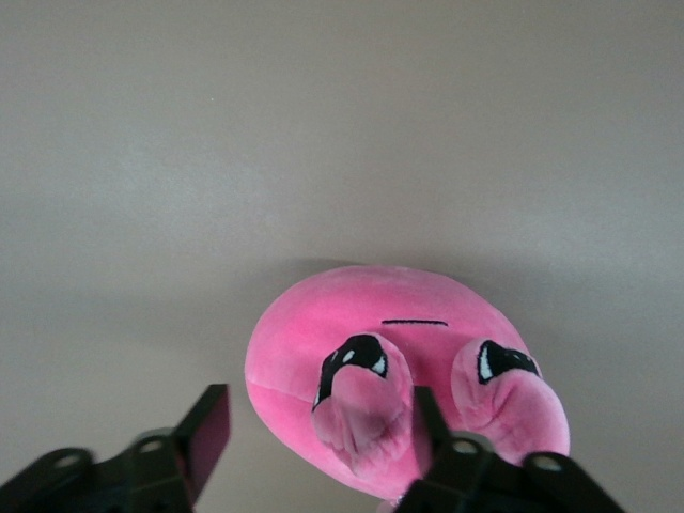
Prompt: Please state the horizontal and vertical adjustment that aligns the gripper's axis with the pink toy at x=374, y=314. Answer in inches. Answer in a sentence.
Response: To line the gripper up with the pink toy at x=374, y=314, it should move 1.0 in right and 1.2 in up.

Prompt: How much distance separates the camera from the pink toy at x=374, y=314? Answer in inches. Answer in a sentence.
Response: From where the picture was taken, the pink toy at x=374, y=314 is about 8.5 in away.

